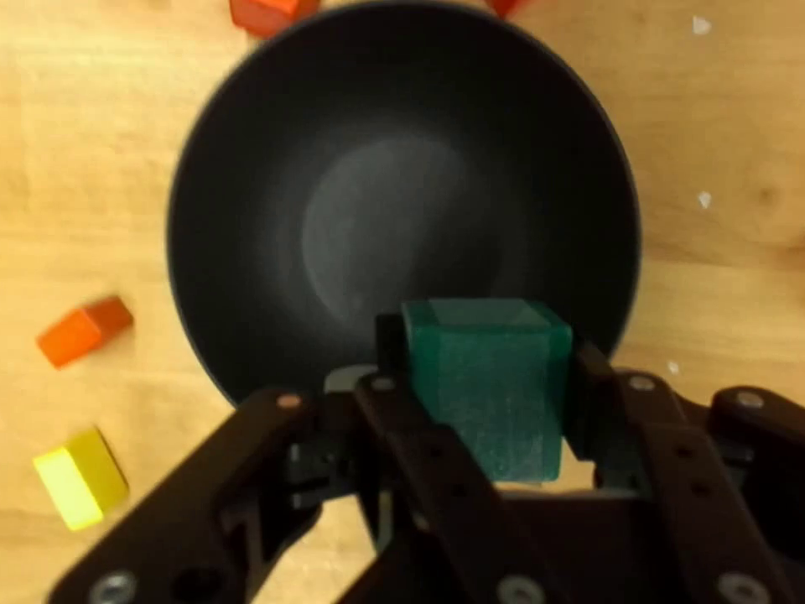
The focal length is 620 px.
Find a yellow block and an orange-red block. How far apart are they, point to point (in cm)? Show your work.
Yellow block: at (77, 468), depth ≈ 28.5 cm
Orange-red block: at (96, 321), depth ≈ 27.0 cm
Difference in the image plane ≈ 7.0 cm
Depth difference = 28.5 - 27.0 = 1.5 cm
Total distance = sqrt(difference in the image plane^2 + depth difference^2) = sqrt(7.0^2 + 1.5^2) = 7.2 cm
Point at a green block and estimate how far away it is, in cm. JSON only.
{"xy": [490, 345], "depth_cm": 13.7}
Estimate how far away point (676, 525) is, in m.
0.078
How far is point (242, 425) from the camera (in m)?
0.109
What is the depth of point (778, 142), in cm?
26.8
